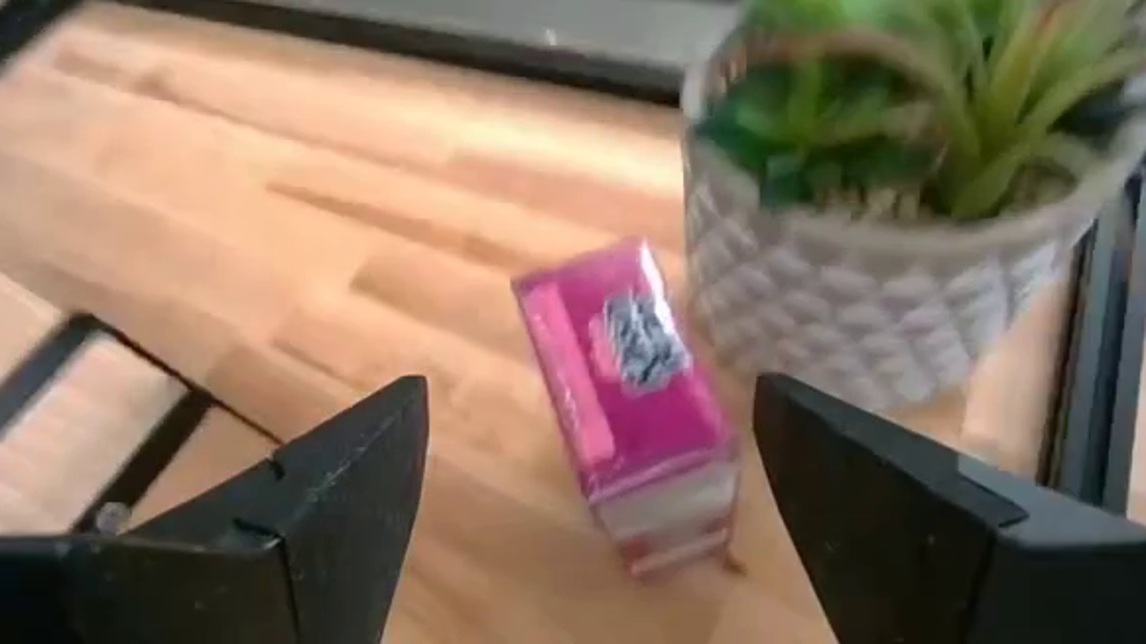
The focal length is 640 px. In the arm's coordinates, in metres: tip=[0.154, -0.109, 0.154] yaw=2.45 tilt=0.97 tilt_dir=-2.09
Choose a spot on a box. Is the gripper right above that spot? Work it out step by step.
Box: pixel (629, 398)
Going straight down, the gripper lands at: (629, 496)
Offset right in the picture ≈ 0.002 m
Offset up in the picture ≈ 0.023 m
Picture right, in the arm's axes = (cos(yaw), sin(yaw)) = (cos(2.45), sin(2.45)) = (-0.770, 0.638)
Picture up, in the arm's axes = (-sin(yaw), cos(yaw)) = (-0.638, -0.770)
Move = offset right × picture right + offset up × picture up = 0.002 × (-0.770, 0.638) + 0.023 × (-0.638, -0.770) = (-0.016, -0.016) m
Goal = tip + move = (0.154, -0.109) + (-0.016, -0.016) = (0.138, -0.125) m
Length of the move = √((-0.016)² + (-0.016)²) = 0.023 m
Lined up (within 0.02 m)? 0.023 ≥ 0.02, so no
